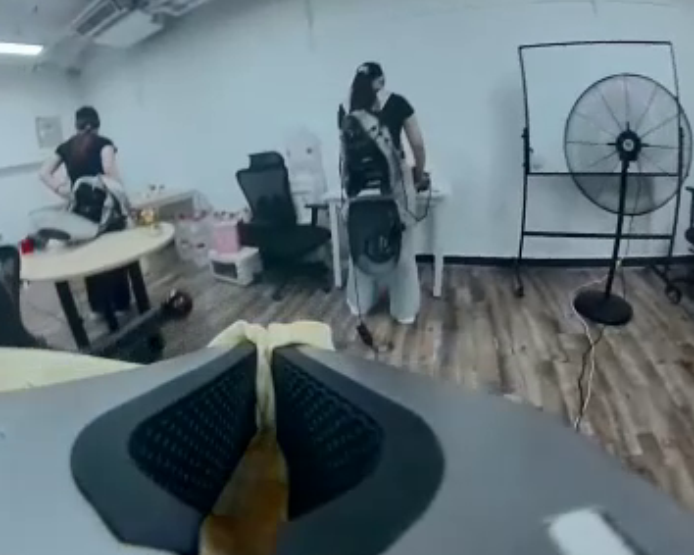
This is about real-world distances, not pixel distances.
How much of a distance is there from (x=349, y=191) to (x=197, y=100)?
7.971ft

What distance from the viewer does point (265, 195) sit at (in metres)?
2.313

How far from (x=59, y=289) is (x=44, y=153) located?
13.243 feet

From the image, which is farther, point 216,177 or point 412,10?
point 216,177

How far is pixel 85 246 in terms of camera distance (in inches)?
48.79

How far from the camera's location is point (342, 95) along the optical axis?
2.276 m

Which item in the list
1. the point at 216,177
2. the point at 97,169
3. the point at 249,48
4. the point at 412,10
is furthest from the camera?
the point at 216,177

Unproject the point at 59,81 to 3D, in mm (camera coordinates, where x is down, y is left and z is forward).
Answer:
(-2922, 4480, 2596)

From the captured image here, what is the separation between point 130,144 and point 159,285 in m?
2.420

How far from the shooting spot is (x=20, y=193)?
260.8 centimetres

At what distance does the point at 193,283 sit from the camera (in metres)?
2.494

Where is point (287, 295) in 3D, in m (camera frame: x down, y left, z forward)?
(0.147, 0.457, 2.326)

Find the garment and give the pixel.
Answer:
(263, 375)

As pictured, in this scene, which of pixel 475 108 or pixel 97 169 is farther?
pixel 475 108

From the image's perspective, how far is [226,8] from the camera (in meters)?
2.083

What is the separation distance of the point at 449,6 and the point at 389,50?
616mm

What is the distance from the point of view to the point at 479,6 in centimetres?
171.1

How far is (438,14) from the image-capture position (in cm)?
181.1
